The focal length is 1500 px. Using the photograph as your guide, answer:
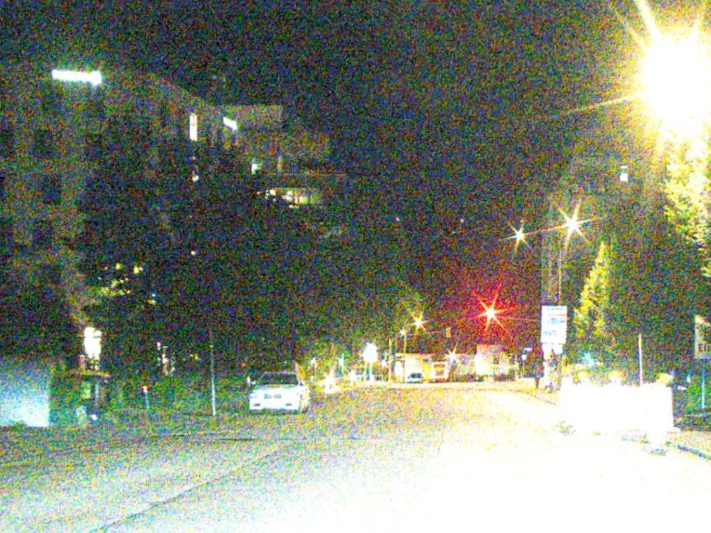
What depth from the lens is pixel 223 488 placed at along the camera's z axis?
18.7 meters

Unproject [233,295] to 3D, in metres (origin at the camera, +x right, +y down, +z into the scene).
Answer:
(-4.47, 1.03, 55.79)

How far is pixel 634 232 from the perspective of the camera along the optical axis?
58.2 m

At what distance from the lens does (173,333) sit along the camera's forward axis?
177 feet

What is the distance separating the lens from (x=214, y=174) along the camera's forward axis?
2281 inches

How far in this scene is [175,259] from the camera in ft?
183

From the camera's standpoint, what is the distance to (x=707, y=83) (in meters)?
34.1

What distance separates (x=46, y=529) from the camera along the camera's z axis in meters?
14.0

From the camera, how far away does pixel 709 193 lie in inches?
1297

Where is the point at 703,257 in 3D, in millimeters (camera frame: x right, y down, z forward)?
(8741, -243, 37401)

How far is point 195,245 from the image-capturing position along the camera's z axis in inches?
2261
